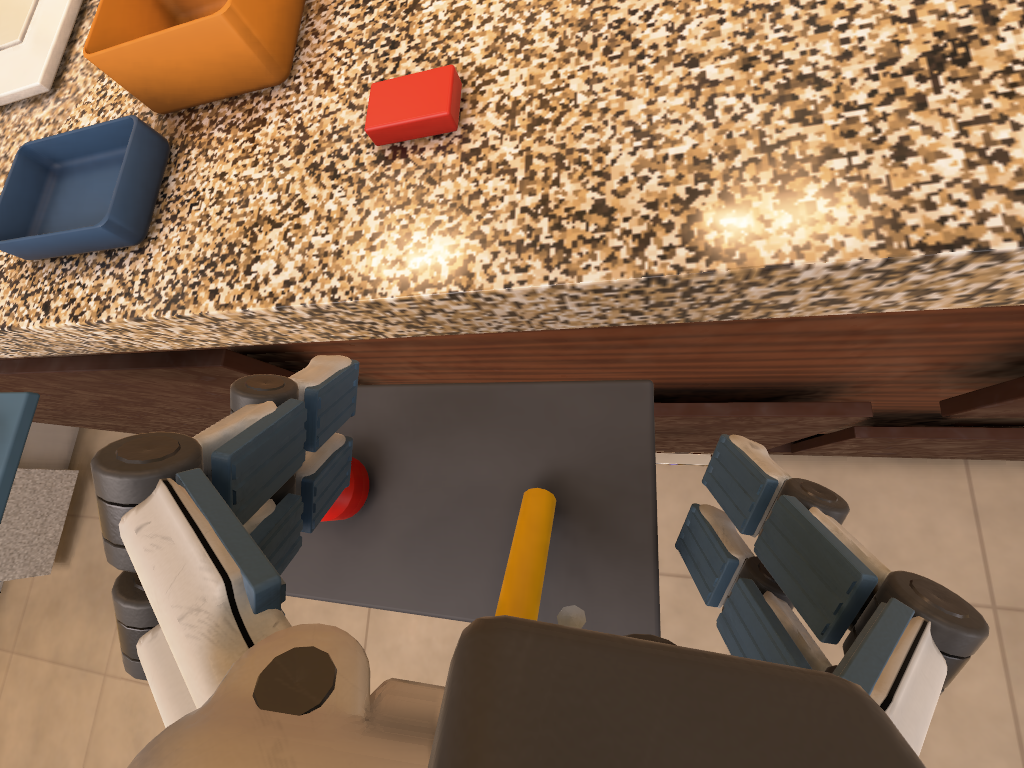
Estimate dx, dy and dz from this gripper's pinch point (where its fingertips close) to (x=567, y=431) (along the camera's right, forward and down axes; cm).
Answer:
(1.5, 1.3, -0.8)

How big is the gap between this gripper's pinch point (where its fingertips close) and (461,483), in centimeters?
3.4

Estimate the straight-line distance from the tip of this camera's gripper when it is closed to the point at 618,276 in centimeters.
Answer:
10.3

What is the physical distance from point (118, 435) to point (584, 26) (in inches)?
79.24

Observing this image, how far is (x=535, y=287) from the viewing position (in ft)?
0.696

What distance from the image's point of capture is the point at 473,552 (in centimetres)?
15.9

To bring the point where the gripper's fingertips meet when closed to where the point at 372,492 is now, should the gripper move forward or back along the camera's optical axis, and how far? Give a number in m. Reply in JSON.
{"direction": "forward", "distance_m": 0.028}

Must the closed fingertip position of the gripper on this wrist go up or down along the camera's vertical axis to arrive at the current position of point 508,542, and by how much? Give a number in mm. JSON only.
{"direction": "down", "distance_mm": 32}

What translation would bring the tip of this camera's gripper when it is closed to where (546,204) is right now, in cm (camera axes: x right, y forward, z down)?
(1.2, 7.3, -11.9)

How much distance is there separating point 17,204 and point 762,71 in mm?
518

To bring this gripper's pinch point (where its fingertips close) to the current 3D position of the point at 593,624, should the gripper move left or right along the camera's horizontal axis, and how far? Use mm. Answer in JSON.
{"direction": "right", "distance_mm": 22}

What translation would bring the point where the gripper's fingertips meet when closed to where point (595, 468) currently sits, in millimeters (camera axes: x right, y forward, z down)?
(25, 7, 5)

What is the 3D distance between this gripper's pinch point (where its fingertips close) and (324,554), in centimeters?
9.8

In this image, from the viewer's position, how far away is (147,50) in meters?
0.280

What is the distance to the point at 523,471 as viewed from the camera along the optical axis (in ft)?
0.528

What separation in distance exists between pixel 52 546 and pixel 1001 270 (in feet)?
7.273

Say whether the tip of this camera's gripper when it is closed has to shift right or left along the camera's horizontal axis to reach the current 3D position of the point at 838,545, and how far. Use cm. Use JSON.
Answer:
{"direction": "right", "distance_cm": 6.5}

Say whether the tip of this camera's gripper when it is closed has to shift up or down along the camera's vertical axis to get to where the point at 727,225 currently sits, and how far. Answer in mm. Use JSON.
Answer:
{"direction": "up", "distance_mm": 97}

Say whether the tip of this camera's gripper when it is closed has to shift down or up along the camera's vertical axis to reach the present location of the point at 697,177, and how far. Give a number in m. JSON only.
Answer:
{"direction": "up", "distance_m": 0.124}

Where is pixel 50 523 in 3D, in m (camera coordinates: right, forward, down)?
(-1.536, 1.419, 0.464)
